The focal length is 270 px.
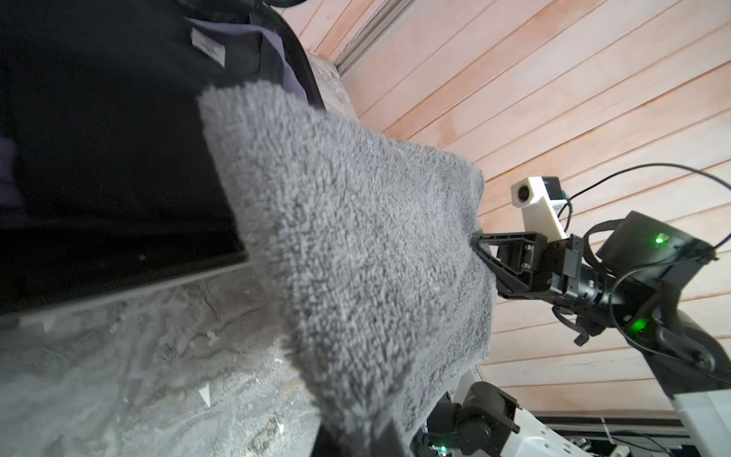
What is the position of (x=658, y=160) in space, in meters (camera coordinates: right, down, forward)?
(0.535, -0.116, 0.516)

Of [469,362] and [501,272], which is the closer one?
[469,362]

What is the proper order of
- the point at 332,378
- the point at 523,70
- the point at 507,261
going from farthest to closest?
the point at 523,70, the point at 507,261, the point at 332,378

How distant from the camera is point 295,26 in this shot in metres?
0.594

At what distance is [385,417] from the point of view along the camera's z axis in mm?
71

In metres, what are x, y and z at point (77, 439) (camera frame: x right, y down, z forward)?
(-0.209, 0.143, 0.181)

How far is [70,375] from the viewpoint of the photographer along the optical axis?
18.9 centimetres

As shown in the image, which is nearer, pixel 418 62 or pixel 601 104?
pixel 601 104

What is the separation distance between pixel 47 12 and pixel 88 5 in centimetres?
3.4

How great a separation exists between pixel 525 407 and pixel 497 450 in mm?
412

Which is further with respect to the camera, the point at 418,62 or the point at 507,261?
the point at 418,62

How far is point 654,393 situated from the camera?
575mm

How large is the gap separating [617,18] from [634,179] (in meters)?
0.273

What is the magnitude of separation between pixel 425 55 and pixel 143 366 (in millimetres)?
757

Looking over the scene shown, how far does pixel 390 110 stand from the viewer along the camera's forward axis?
74.4cm

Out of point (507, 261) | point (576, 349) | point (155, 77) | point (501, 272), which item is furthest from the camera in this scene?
point (576, 349)

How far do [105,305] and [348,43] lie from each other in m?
0.742

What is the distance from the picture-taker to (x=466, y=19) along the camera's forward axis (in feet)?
2.018

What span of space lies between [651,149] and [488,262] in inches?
18.58

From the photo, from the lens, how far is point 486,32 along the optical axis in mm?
603

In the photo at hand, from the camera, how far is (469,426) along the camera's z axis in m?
0.403

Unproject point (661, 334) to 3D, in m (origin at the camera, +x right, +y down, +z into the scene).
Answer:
(0.303, 0.101, 0.284)

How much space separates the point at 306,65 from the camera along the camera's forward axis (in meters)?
0.409
